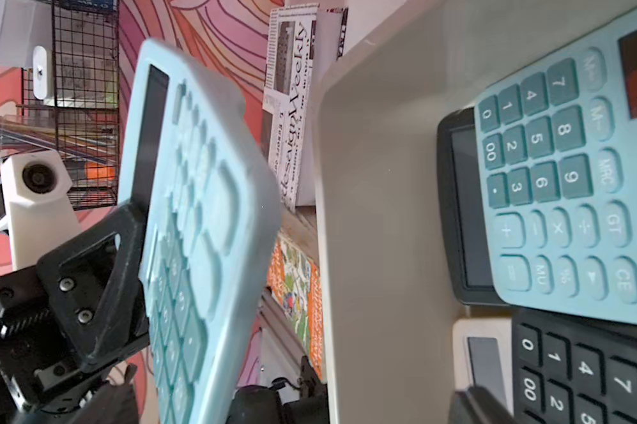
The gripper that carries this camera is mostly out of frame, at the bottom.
Measured left/right from the fingertips, the light blue calculator at column 613, row 218 sits 13 centimeters to the right.
